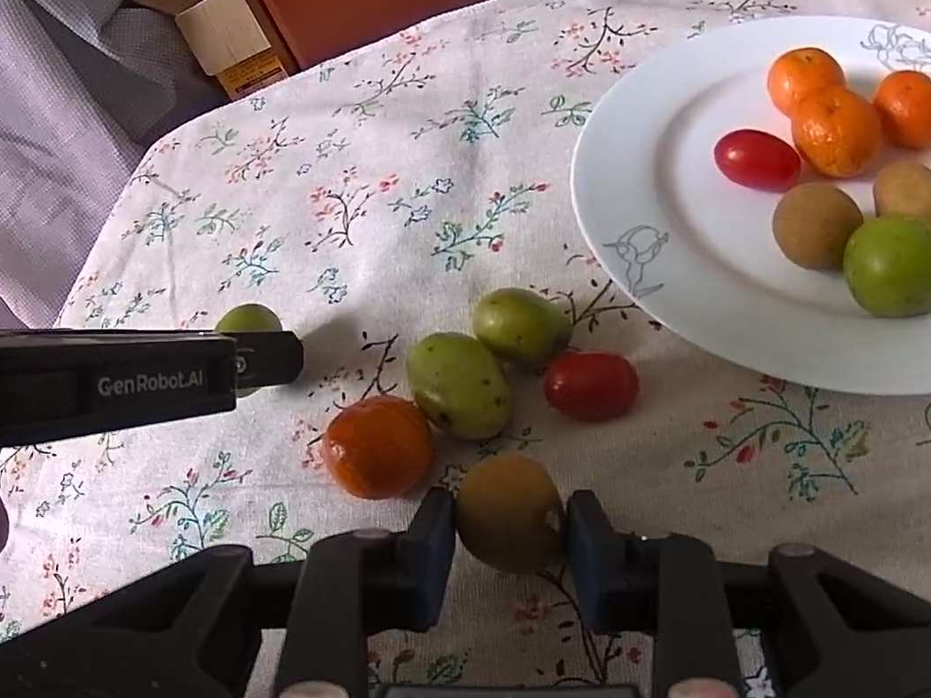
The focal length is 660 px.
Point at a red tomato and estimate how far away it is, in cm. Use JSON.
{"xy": [592, 387], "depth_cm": 18.4}
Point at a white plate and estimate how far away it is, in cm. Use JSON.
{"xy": [681, 239], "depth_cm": 21.1}
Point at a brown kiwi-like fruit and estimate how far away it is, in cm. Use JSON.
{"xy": [815, 218], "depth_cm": 17.9}
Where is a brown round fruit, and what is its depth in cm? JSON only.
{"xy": [908, 191], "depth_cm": 17.1}
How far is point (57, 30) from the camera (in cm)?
42.8
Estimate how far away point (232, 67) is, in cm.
53.8
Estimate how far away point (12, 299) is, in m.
0.55
